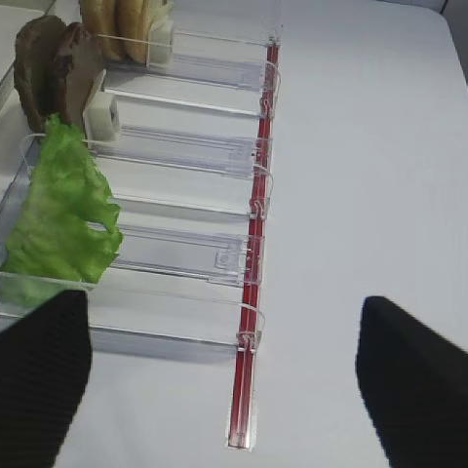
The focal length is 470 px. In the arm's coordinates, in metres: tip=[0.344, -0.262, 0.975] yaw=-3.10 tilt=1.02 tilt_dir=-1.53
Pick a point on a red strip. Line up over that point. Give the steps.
Red strip: at (253, 292)
Where the gripper would land: (227, 456)
Error right in the image ≈ 0.017 m
Error up in the image ≈ 0.100 m
Image right, in the arm's axes = (cos(yaw), sin(yaw)) = (cos(-3.10), sin(-3.10)) = (-0.999, -0.042)
Image up, in the arm's axes = (-sin(yaw), cos(yaw)) = (0.042, -0.999)
Move = error right × image right + error up × image up = 0.017 × (-0.999, -0.042) + 0.100 × (0.042, -0.999) = (-0.013, -0.101) m
Goal = tip + move = (0.344, -0.262) + (-0.013, -0.101) = (0.331, -0.363) m
Distance to move = √((-0.013)² + (-0.101)²) = 0.102 m
Lined up to begin with (within 0.02 m)? 0.102 ≥ 0.02, so no
